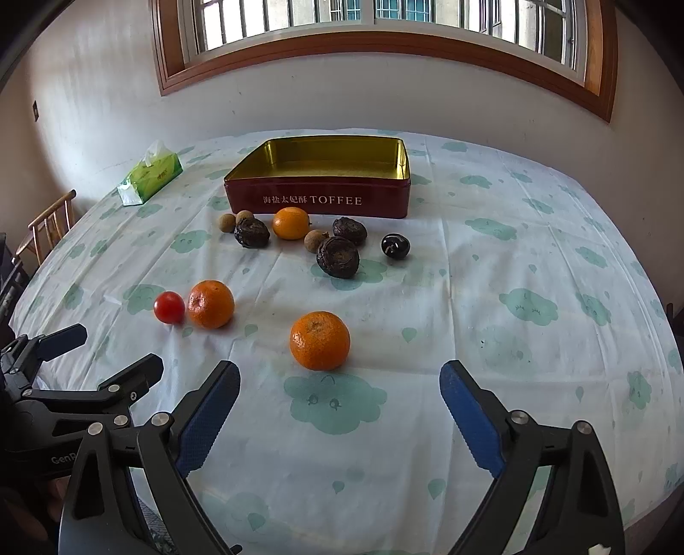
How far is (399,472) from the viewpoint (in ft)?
0.434

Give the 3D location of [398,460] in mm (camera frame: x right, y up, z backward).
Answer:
(36, -107, -138)

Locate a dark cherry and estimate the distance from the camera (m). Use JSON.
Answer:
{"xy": [395, 246], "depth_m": 0.242}

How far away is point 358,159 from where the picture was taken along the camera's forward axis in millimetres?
410

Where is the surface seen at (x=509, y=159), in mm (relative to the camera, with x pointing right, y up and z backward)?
(394, 305, -469)

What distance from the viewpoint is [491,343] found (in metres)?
0.188

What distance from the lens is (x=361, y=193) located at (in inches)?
11.10

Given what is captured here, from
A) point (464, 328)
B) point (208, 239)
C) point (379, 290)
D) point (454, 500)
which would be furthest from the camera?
point (208, 239)

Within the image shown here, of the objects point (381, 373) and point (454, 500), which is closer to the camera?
point (454, 500)

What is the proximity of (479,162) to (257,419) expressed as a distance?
22.27 inches

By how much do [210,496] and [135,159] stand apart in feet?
4.672

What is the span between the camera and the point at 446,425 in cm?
15.0

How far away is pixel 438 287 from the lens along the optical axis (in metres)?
0.228

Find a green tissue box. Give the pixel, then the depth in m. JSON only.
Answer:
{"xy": [150, 177], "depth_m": 0.390}

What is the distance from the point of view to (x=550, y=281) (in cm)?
22.8

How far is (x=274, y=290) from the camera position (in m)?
0.234

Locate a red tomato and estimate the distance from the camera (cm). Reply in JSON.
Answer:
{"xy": [169, 307], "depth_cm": 19.9}

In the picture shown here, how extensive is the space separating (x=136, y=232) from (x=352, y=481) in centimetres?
45.0

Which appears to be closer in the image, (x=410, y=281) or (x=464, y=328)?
(x=464, y=328)

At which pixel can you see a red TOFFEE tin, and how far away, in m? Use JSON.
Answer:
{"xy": [318, 201], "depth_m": 0.295}

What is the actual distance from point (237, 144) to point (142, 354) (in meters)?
0.578
